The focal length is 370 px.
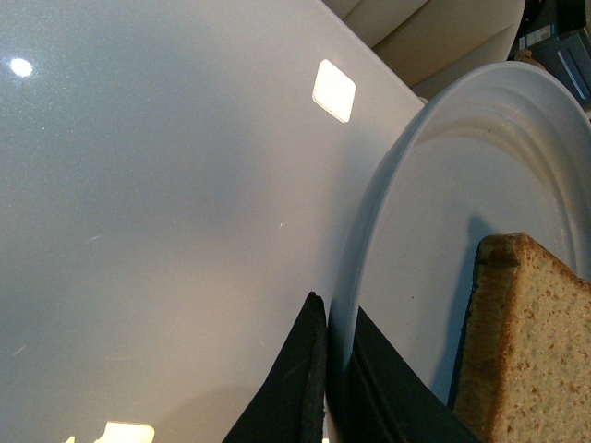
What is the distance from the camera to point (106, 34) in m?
0.345

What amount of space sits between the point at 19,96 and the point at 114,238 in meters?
0.134

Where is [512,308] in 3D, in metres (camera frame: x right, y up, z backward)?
(0.078, -0.030, -0.131)

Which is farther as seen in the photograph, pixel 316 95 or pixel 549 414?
pixel 316 95

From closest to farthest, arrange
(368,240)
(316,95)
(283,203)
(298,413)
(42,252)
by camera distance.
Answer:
(298,413) < (368,240) < (42,252) < (283,203) < (316,95)

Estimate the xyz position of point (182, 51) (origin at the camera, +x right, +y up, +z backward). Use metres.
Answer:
(-0.121, 0.189, -0.394)

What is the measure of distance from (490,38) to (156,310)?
774 millimetres

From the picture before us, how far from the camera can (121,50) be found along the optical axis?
1.153ft

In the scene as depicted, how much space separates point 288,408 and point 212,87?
40.5cm

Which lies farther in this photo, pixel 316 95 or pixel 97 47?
pixel 316 95

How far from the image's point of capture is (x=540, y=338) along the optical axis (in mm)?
135

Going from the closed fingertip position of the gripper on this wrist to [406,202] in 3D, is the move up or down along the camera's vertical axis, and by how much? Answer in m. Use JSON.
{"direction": "up", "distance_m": 0.030}

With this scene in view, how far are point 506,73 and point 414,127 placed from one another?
0.222ft

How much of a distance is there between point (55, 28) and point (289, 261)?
31.7 cm

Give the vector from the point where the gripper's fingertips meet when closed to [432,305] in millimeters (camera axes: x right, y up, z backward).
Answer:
(41, -7, -32)

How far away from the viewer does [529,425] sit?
0.125 metres

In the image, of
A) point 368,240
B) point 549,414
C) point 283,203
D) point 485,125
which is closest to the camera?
point 368,240

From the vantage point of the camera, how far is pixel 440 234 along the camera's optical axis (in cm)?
13.9

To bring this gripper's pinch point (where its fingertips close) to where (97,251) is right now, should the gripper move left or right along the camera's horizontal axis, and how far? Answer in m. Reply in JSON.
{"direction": "left", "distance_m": 0.175}

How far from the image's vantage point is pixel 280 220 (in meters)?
0.437

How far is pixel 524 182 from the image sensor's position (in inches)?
6.84

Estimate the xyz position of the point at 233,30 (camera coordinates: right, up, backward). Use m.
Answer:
(-0.074, 0.236, -0.442)

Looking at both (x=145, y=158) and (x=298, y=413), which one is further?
(x=145, y=158)

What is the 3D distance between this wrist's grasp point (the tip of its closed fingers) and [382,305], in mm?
27

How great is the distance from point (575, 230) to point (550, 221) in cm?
2.0

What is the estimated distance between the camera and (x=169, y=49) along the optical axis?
0.385 meters

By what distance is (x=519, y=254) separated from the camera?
5.60 inches
